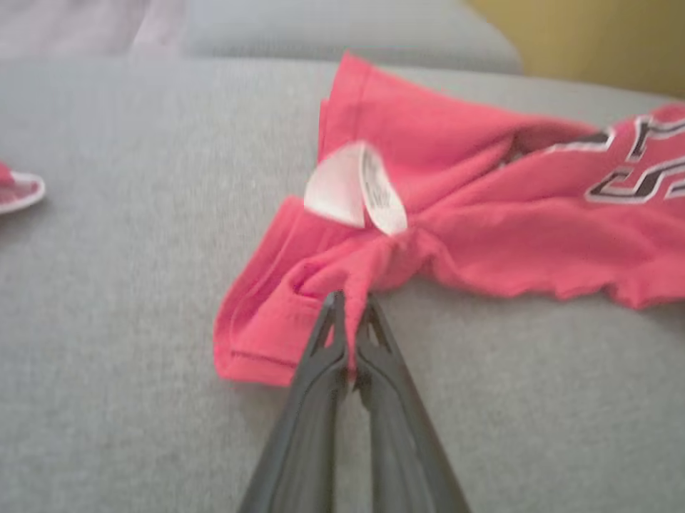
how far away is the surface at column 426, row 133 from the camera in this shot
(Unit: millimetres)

186 millimetres

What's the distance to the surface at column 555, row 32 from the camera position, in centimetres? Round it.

59 centimetres

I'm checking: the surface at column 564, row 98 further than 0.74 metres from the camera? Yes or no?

No

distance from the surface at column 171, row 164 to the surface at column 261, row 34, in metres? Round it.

0.37 metres

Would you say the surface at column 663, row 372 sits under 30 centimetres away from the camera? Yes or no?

Yes

